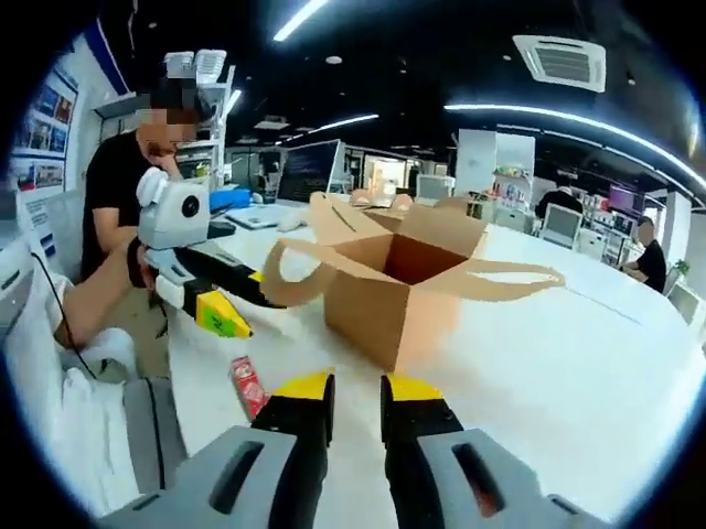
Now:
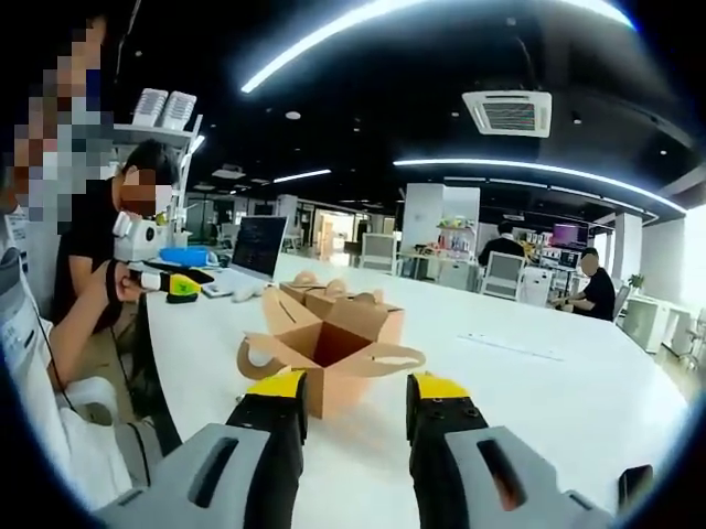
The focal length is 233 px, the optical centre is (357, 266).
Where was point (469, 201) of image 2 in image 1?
[524, 150]
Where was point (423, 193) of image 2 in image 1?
[476, 139]
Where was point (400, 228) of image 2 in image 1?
[454, 174]
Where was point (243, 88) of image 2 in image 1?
[276, 37]
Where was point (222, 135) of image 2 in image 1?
[260, 86]
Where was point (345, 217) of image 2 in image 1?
[396, 164]
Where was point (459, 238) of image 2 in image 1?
[514, 187]
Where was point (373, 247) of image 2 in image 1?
[428, 188]
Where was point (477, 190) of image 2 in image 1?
[532, 139]
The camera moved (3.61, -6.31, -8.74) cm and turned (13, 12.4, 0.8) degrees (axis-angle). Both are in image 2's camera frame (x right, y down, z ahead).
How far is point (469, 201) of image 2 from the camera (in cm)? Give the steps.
Match in image 1: (524, 150)
Lens distortion: too large to triangulate
Depth ≈ 377.2 cm
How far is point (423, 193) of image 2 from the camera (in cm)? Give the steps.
Match in image 1: (476, 139)
Lens distortion: too large to triangulate
Depth ≈ 521.2 cm
